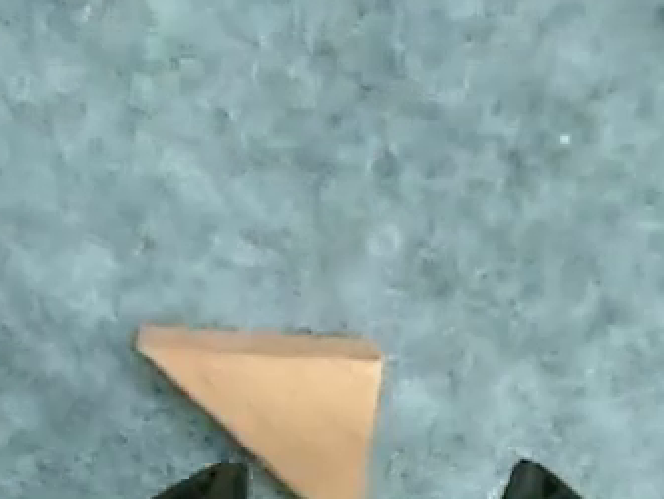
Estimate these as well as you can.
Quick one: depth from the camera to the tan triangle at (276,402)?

5.1 in

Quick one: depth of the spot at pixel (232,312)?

5.2 in

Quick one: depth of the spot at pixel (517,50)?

4.6 in

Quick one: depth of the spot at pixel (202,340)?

5.1 in

